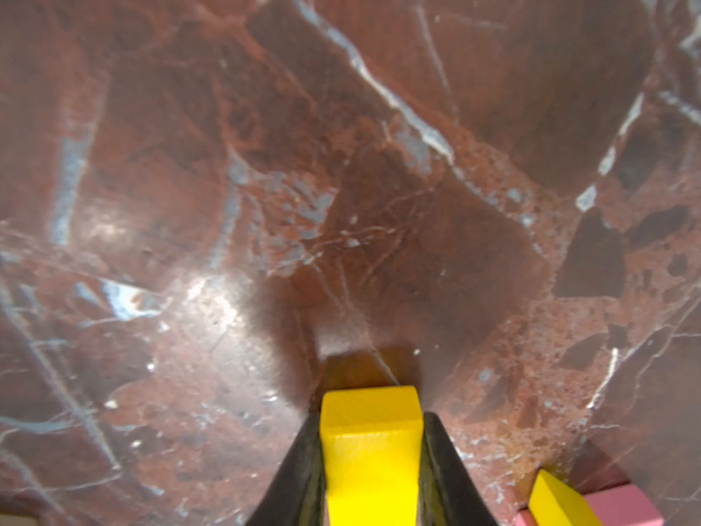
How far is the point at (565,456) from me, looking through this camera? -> approx. 11.9 cm
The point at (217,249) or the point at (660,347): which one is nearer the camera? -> the point at (217,249)
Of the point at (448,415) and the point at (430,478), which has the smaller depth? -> the point at (430,478)
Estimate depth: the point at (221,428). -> approx. 9.5 cm
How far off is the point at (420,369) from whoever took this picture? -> approx. 9.3 cm
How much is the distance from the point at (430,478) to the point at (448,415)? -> approx. 3.0 cm
